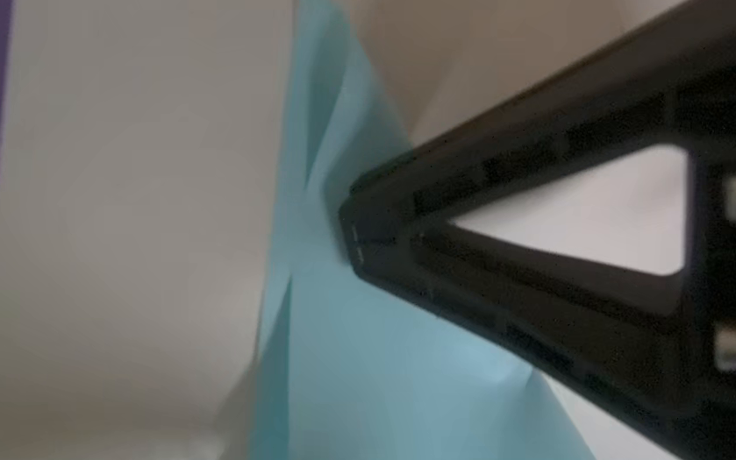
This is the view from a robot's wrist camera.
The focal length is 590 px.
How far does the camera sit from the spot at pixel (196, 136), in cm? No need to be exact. It's roughly 10 cm from the lens.
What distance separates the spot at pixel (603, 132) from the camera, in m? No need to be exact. I'd say 0.08 m.
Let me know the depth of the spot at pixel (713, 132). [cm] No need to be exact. About 7 cm.
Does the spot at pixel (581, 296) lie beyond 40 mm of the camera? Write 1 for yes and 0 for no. 1
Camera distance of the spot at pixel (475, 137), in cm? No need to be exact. That's 9 cm.
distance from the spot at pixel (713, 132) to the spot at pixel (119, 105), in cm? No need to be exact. They're about 9 cm apart.
